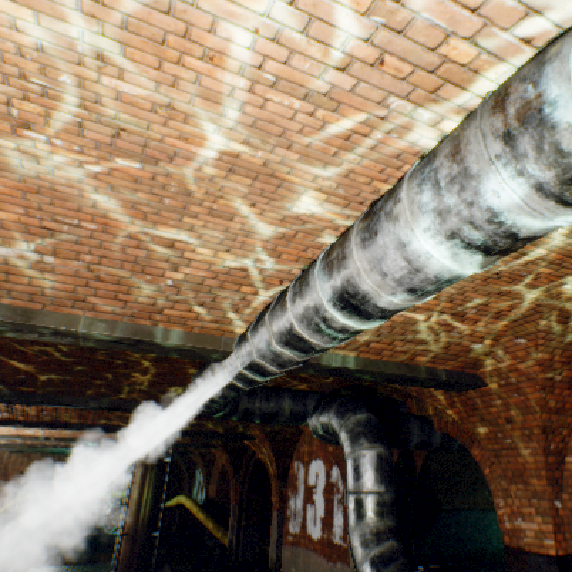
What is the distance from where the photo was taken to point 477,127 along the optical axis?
5.42 feet

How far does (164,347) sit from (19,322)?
1.21 m

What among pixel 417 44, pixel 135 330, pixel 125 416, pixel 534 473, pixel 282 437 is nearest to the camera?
pixel 417 44

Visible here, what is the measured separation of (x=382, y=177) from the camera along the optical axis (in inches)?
105

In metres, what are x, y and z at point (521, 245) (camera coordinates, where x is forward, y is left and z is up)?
(1.85, -1.02, 0.18)

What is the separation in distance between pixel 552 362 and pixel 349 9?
4824 mm

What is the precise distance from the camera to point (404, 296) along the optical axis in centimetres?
243

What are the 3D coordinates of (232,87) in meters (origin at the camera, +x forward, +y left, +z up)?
(2.14, 0.23, 0.91)

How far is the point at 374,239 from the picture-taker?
233 centimetres

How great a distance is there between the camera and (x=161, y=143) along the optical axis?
259 cm

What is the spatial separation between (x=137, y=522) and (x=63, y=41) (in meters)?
15.8

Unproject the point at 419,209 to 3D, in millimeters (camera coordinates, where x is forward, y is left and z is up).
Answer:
(1992, -607, 344)

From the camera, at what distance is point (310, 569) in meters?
11.7

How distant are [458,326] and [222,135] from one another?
132 inches

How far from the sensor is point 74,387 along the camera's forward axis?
27.5 feet

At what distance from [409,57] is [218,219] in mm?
1823

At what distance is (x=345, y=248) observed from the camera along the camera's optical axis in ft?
8.57

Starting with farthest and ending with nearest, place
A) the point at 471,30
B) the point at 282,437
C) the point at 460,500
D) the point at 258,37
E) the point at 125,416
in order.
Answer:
the point at 460,500 → the point at 282,437 → the point at 125,416 → the point at 258,37 → the point at 471,30

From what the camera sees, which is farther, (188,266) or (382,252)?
(188,266)

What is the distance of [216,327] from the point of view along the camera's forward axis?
461 centimetres

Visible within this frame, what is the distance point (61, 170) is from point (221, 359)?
269 centimetres

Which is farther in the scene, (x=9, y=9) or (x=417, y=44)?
(x=9, y=9)

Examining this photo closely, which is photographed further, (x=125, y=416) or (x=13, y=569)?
(x=13, y=569)
